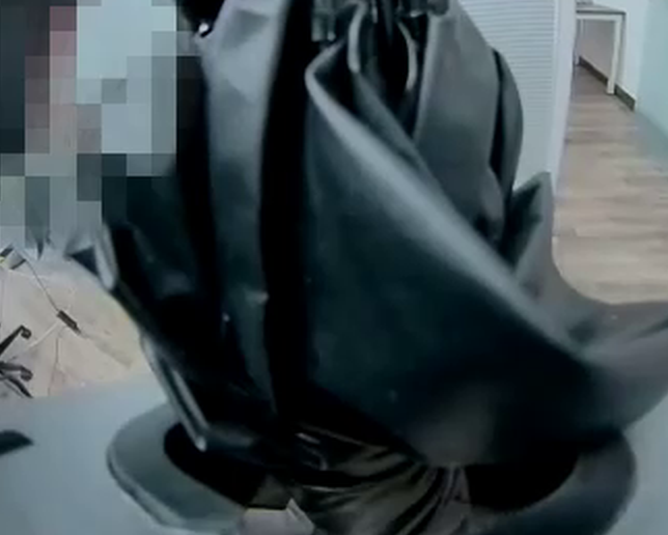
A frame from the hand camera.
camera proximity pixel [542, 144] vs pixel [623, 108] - pixel [542, 144]
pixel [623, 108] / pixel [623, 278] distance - 191 centimetres
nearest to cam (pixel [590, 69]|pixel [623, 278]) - pixel [623, 278]
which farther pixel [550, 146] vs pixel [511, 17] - pixel [550, 146]
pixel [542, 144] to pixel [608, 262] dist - 63 centimetres
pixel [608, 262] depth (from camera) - 105 centimetres
